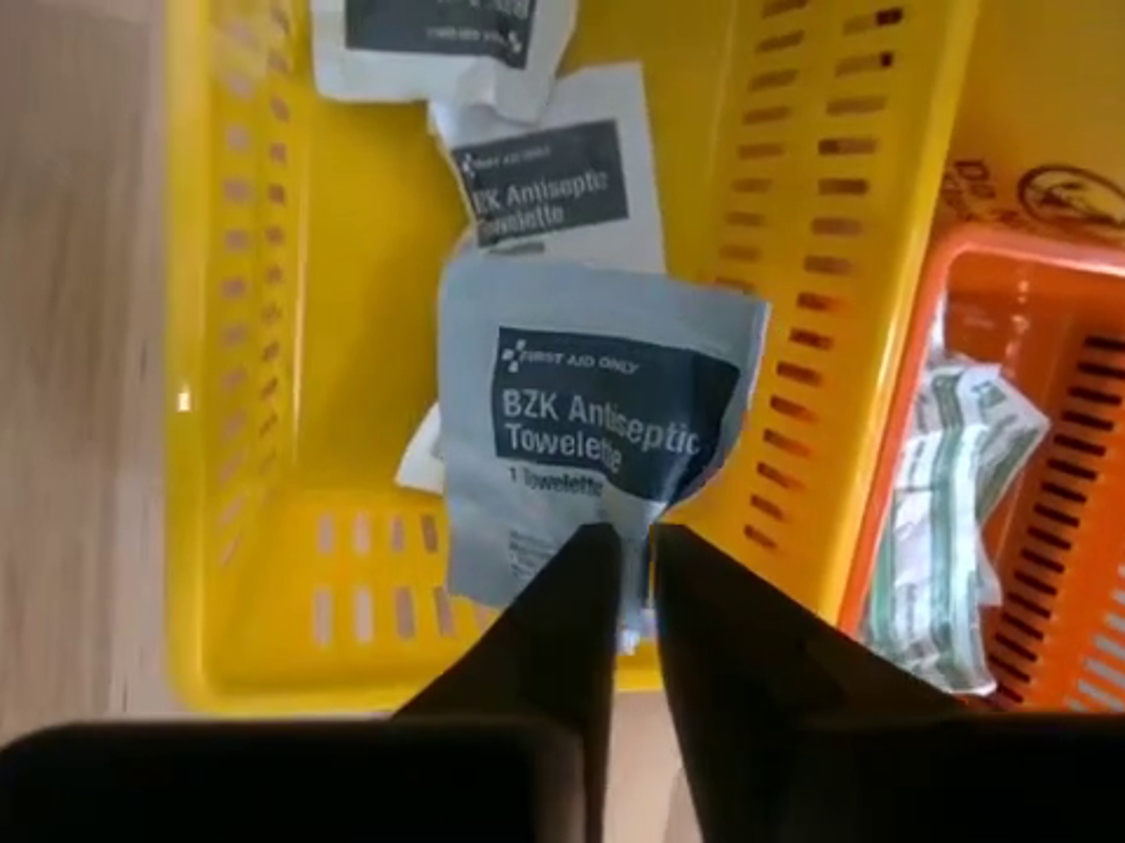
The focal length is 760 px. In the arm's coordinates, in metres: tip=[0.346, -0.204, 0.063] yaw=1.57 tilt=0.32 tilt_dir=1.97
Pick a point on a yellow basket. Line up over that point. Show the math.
Yellow basket: at (254, 352)
Where the gripper would land: (526, 435)
Error right in the image ≈ -0.053 m
Error up in the image ≈ 0.025 m
Image right, in the arm's axes = (cos(yaw), sin(yaw)) = (cos(1.57), sin(1.57)) = (0.001, 1.000)
Image up, in the arm's axes = (-sin(yaw), cos(yaw)) = (-1.000, 0.001)
Move = error right * image right + error up * image up = -0.053 * (0.001, 1.000) + 0.025 * (-1.000, 0.001) = (-0.025, -0.053) m
Target = tip + move = (0.346, -0.204) + (-0.025, -0.053) = (0.321, -0.257) m
Length of the move = sqrt((-0.025)^2 + (-0.053)^2) = 0.059 m
Lined up already (within 0.02 m)? 0.059 >= 0.02, so no
